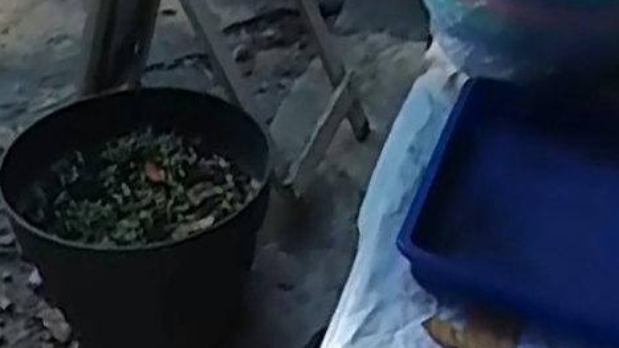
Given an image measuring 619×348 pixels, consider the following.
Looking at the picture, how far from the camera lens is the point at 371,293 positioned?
3.136 feet

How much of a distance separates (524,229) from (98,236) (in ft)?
1.83

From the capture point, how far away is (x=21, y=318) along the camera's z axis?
1541 millimetres

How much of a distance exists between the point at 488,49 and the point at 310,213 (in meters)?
0.55

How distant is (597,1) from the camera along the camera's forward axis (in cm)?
117.0

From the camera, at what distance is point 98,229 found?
4.473 ft

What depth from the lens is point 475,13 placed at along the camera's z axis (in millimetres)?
1192

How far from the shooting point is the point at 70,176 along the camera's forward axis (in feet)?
4.79

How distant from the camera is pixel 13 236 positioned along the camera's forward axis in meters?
1.63

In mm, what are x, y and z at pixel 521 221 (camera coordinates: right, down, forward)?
(211, 49, 1095)

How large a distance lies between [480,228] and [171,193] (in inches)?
19.34

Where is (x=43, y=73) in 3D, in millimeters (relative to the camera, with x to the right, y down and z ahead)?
(-503, -192, 1933)

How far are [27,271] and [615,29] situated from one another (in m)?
0.93

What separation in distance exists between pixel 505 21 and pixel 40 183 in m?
0.65

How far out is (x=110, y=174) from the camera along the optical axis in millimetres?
1447

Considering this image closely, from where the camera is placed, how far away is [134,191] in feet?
4.64

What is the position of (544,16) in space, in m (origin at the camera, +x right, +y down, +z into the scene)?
(0.247, -0.168, 1.172)
